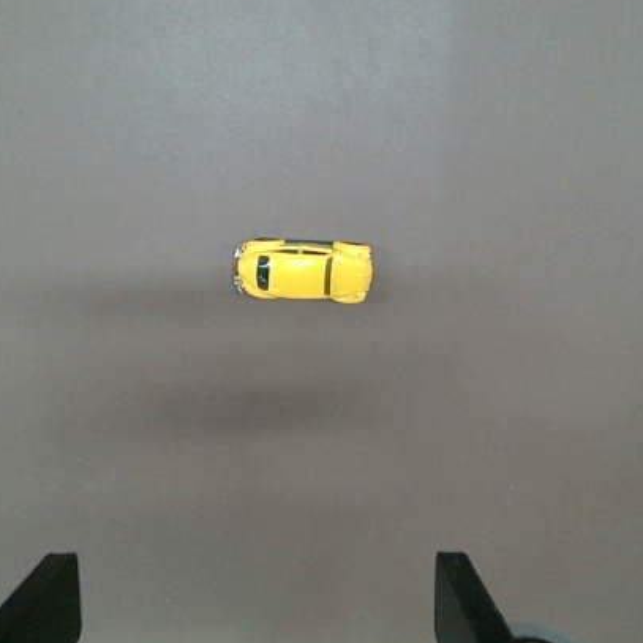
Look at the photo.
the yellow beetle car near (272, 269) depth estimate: 46.3 centimetres
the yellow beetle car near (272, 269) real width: 4.5 centimetres
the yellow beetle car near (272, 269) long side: 10.8 centimetres
